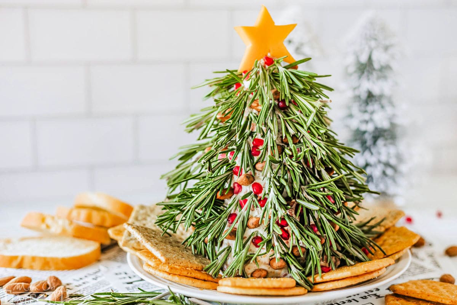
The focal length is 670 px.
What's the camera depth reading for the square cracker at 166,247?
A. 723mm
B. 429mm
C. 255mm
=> B
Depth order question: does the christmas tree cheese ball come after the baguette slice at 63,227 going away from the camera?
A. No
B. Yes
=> A
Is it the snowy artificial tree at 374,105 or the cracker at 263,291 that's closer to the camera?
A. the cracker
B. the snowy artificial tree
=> A
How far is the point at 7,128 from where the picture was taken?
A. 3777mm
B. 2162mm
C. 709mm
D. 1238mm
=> C
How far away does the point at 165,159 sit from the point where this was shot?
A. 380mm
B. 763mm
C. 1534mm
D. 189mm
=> B
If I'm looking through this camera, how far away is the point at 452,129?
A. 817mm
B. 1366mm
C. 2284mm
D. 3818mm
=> A
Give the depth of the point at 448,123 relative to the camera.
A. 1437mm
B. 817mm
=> B
